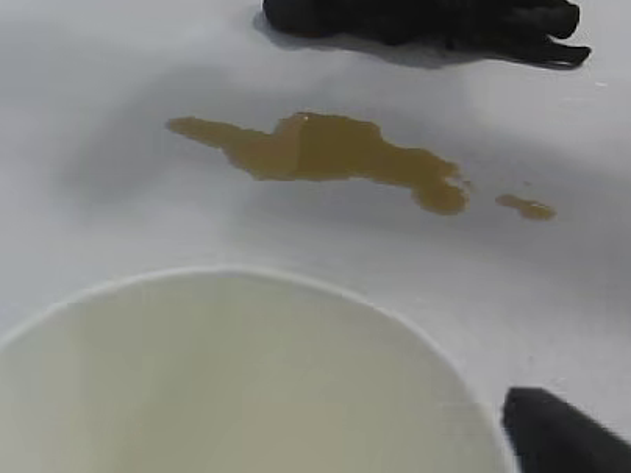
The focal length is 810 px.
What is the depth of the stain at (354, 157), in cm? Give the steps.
Physical size: about 11.4 cm
Opposite edges: (169, 122), (459, 178)
Apparent size = sqrt((459 - 169)^2 + (178 - 122)^2) = 295 px
Distance = focal length * physical size / apparent size = 810 * 11.4 / 295 = 31.3 cm
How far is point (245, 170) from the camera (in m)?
0.297
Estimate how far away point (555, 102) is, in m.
0.346
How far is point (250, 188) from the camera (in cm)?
28.9
